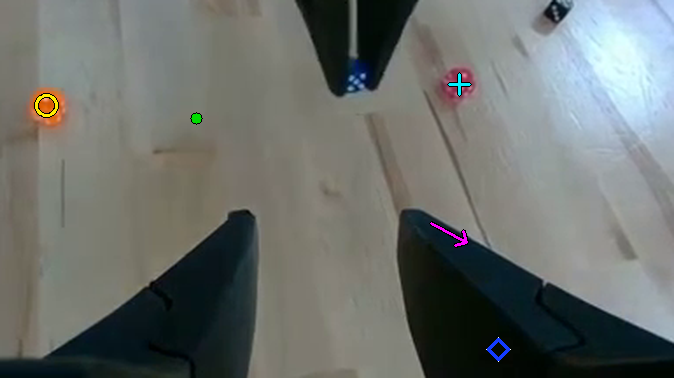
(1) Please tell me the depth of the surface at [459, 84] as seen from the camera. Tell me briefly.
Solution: I'd say 350 millimeters.
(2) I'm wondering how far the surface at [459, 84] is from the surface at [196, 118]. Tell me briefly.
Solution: 158 millimeters or so.
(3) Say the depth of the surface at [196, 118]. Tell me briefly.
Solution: Its depth is about 307 millimeters.
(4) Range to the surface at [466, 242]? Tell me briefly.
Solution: 94 millimeters or so.
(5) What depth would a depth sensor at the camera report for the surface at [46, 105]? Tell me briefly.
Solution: Close to 275 millimeters.
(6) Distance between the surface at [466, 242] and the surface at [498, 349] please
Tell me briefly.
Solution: About 25 millimeters.
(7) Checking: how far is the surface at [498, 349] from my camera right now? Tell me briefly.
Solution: Estimated at 71 millimeters.
